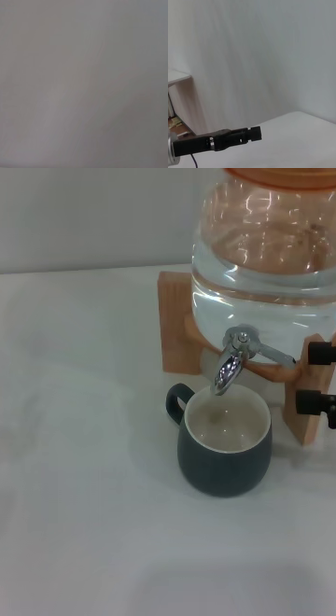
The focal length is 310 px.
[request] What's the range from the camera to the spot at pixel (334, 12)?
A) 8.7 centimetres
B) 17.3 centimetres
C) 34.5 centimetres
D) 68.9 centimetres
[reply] D
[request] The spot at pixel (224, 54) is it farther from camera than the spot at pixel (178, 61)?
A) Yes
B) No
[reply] B
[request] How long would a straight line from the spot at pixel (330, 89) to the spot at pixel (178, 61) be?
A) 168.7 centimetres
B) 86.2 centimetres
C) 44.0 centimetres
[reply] A
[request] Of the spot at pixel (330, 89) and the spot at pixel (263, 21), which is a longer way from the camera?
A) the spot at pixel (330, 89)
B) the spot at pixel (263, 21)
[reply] B
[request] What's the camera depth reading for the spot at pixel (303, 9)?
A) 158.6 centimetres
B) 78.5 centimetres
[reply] B
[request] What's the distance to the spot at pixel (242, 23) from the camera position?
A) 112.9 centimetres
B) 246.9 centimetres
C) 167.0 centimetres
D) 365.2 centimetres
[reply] A
